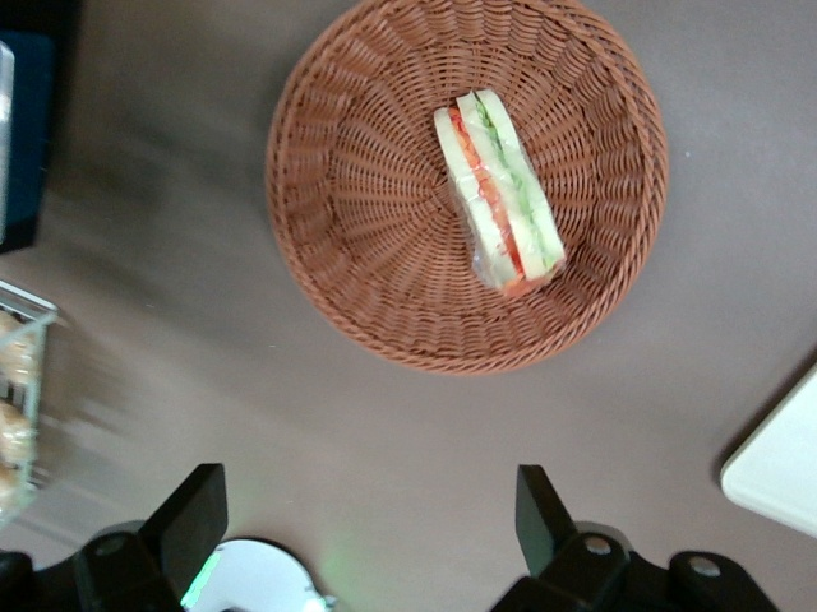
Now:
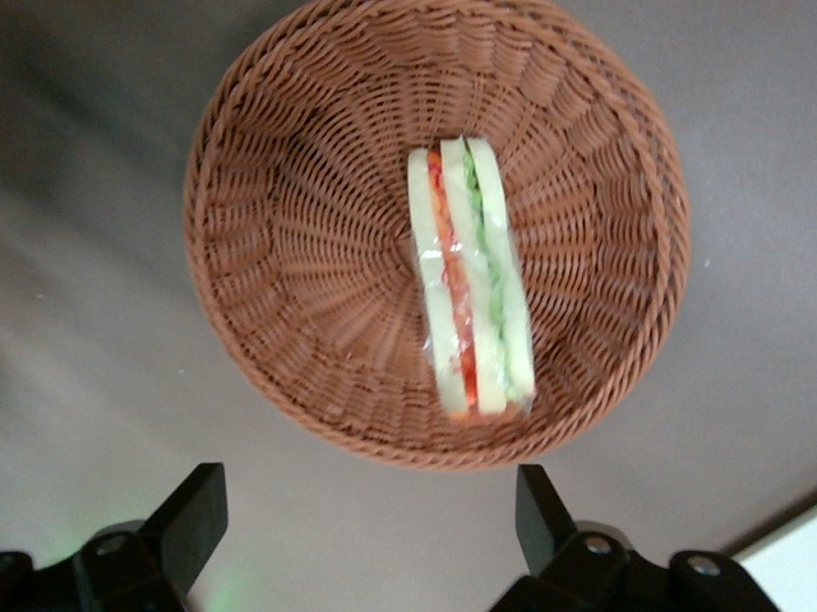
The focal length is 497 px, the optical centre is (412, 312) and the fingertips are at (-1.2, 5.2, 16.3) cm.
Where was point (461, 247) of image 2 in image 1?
[488, 169]
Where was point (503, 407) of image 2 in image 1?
[544, 271]
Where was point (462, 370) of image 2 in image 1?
[508, 252]
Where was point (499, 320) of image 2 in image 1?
[528, 211]
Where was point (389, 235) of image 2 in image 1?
[428, 185]
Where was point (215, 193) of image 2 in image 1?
[289, 177]
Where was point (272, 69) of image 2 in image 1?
[321, 70]
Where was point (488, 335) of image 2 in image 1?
[521, 223]
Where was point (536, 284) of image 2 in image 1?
[552, 199]
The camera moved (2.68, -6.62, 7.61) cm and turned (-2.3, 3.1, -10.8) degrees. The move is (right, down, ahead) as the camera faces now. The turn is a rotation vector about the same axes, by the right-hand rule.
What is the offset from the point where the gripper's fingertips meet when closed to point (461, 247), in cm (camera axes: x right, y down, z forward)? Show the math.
Same point in image 1: (488, 169)
Lens distortion: small
With the camera's turn undone = (488, 169) rotated by (2.3, -3.1, 10.8) degrees = (489, 163)
Disparity in y = 163 - 247 = -84 px
Pixels from centre = 163 - 312 = -149 px
Depth = (focal length × move down - pixels from centre × move ahead) / disparity = (497 × (-6.62) - (-149) × 7.61) / (-84) = (-3290.14 - (-1133.89)) / (-84) = -2156.25 / (-84) = 25.7 cm
Right of the camera = (x - centre x) × depth / focal length = (461 - 412) × 25.7 / 497 = 2.5 cm
Down from the camera = (y - centre y) × depth / focal length = (247 - 312) × 25.7 / 497 = -3.4 cm
From the fingertips = (right, down, depth) - fingertips = (2.5, -3.4, 25.7) - (-1.2, 5.2, 16.3) = (3.7, -8.6, 9.4) cm
Between the fingers? no
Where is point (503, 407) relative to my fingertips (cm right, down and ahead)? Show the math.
Same point in image 1: (544, 271)
Lens distortion: small
With the camera's turn undone = (544, 271) rotated by (2.3, -3.1, 10.8) degrees = (523, 274)
Disparity in y = 274 - 407 = -133 px
Pixels from centre = 274 - 312 = -38 px
Depth = (focal length × move down - pixels from centre × move ahead) / disparity = (497 × (-6.62) - (-38) × 7.61) / (-133) = (-3290.14 - (-289.18)) / (-133) = -3000.96 / (-133) = 22.6 cm
Right of the camera = (x - centre x) × depth / focal length = (503 - 412) × 22.6 / 497 = 4.1 cm
Down from the camera = (y - centre y) × depth / focal length = (407 - 312) × 22.6 / 497 = 4.3 cm
From the fingertips = (right, down, depth) - fingertips = (4.1, 4.3, 22.6) - (-1.2, 5.2, 16.3) = (5.3, -0.9, 6.3) cm
Between the fingers? no
